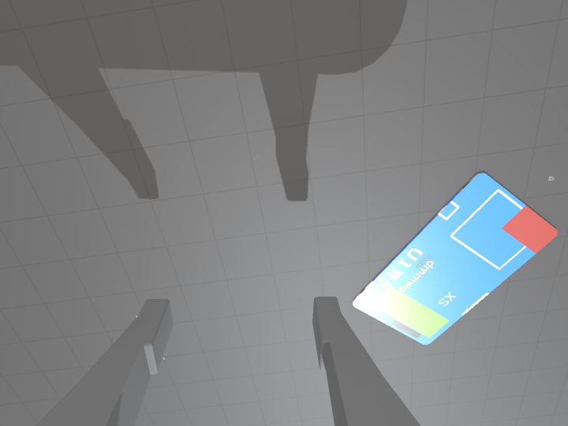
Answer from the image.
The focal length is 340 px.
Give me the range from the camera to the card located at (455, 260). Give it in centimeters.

16.3 centimetres.

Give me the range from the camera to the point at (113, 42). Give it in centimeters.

11.9 centimetres.

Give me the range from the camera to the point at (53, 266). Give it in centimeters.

15.9 centimetres.

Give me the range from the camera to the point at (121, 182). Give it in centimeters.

14.2 centimetres.

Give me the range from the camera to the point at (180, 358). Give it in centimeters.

18.9 centimetres.

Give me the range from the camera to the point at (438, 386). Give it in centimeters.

20.4 centimetres.

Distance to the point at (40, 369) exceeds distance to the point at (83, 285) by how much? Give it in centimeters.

2.5 centimetres.

